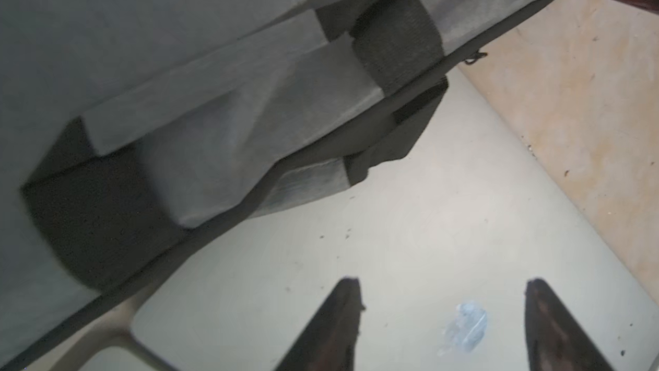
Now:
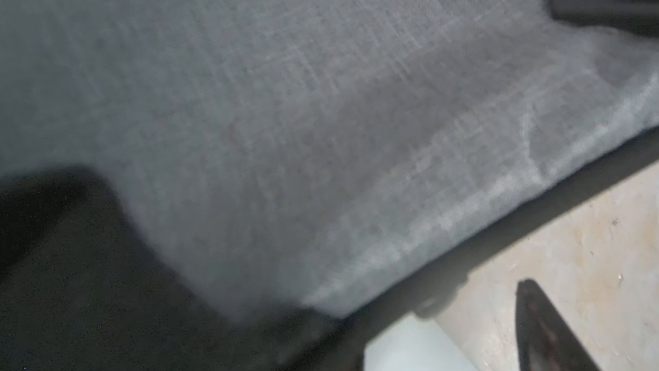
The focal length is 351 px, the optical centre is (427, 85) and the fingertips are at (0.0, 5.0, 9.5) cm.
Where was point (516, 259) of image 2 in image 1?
[521, 55]
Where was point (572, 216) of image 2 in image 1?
[564, 32]
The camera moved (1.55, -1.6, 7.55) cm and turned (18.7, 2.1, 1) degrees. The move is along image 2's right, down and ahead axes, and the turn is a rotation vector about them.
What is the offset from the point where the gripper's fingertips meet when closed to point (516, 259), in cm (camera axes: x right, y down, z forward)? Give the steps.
Match in image 1: (521, 55)
Lens distortion: small, but non-square pixels can throw off triangulation
Depth by eye ≈ 16.0 cm
Right of the camera ≈ 4.0 cm
Down from the camera ≈ 7.4 cm
From the fingertips = (right, down, depth) - fingertips = (4.0, 7.4, 16.0) - (0.0, 5.0, 9.5) = (4.0, 2.4, 6.5) cm
Between the fingers? no
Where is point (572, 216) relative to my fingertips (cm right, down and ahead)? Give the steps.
Match in image 1: (564, 32)
Lens distortion: small, but non-square pixels can throw off triangulation
Depth by eye ≈ 17.8 cm
Right of the camera ≈ 7.3 cm
Down from the camera ≈ 6.2 cm
From the fingertips = (right, down, depth) - fingertips = (7.3, 6.2, 17.8) - (0.0, 5.0, 9.5) = (7.3, 1.2, 8.3) cm
Between the fingers? no
